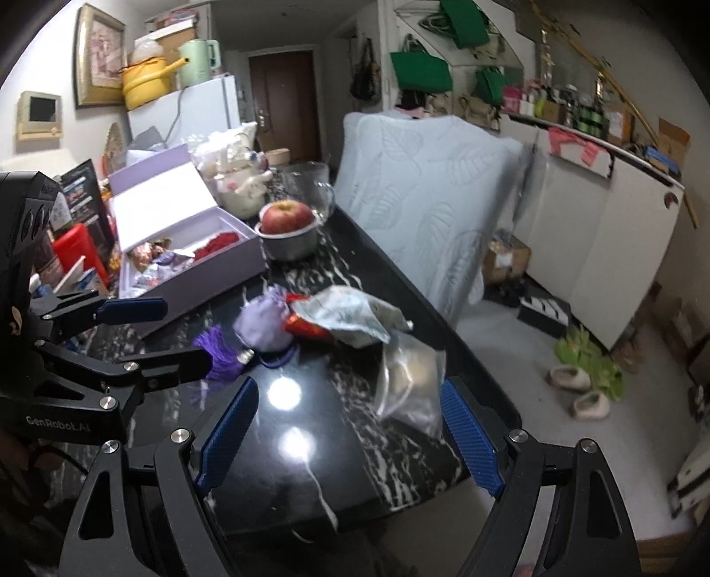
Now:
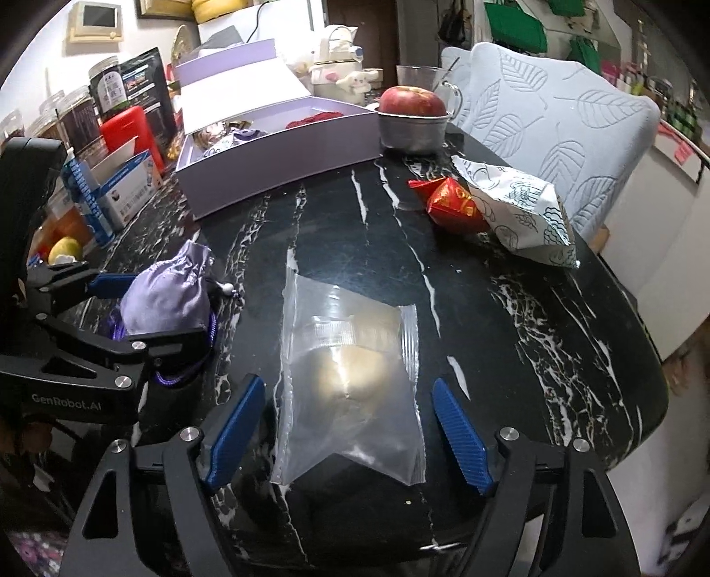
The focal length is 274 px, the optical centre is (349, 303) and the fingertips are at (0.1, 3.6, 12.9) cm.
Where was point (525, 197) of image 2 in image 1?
[348, 317]
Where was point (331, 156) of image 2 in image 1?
[227, 279]
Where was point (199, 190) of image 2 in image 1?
[138, 319]
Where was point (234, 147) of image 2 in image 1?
[158, 282]
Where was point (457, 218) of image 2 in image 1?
[308, 334]
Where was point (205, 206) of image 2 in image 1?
[145, 328]
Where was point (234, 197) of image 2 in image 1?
[164, 320]
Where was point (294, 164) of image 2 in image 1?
[202, 289]
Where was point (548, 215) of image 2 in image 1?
[368, 325]
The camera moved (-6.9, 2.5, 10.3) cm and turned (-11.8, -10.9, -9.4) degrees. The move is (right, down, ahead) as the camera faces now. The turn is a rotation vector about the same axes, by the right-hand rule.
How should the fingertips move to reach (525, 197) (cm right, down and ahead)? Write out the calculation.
Match in image 1: (348, 317)
Lens distortion: too large to triangulate
Estimated depth ~ 12.5 cm
Right of the camera ~ 10.1 cm
Down from the camera ~ -6.1 cm
From the fingertips = (right, down, depth) - fingertips = (10.1, -6.1, 12.5) - (0.1, 3.6, 12.9) = (10.0, -9.7, -0.4) cm
If I closed now, would that point be between the fingertips? no
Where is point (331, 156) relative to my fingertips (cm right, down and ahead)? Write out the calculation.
Match in image 1: (227, 279)
Lens distortion: too large to triangulate
Estimated depth ~ 26.2 cm
Right of the camera ~ -1.9 cm
Down from the camera ~ -15.6 cm
From the fingertips = (right, down, depth) - fingertips = (-1.9, -15.6, 26.2) - (0.1, 3.6, 12.9) = (-2.0, -19.2, 13.3) cm
If I closed now, would that point be between the fingertips? no
